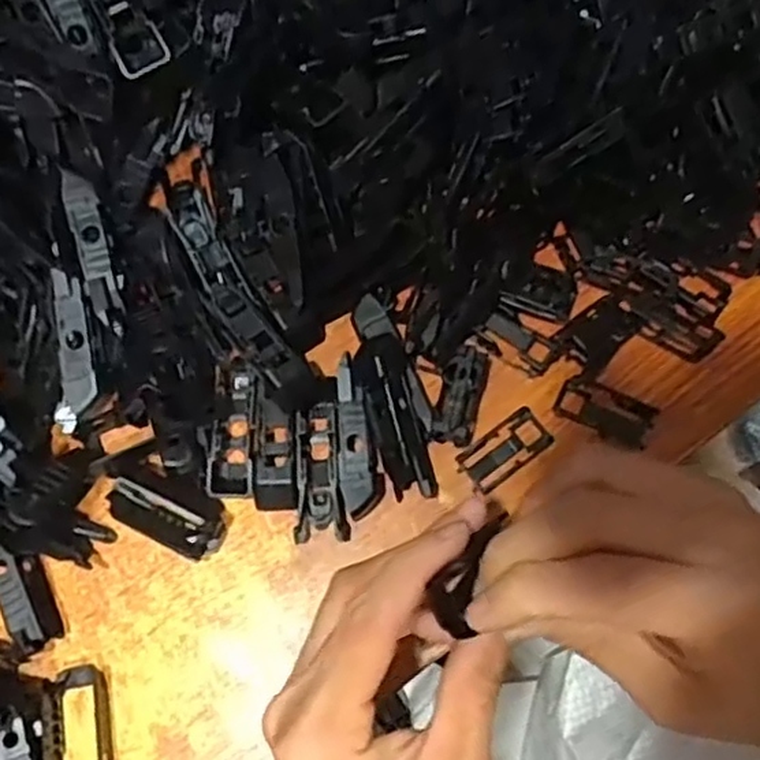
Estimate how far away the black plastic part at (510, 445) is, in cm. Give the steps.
Endpoints: (467, 478), (540, 422)
True span ≈ 3.9 cm
Span in the image = √((540 - 467)² + (478 - 422)²) = 92 px
Focal length ≈ 810 px
Depth = focal length × true span / span in the image = 810 × 3.9 / 92 = 34.3 cm
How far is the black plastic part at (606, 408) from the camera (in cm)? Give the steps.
Endpoints: (559, 391), (650, 432)
True span ≈ 4.3 cm
Span in the image = √((650 - 559)² + (432 - 391)²) = 100 px
Depth = focal length × true span / span in the image = 810 × 4.3 / 100 = 34.8 cm
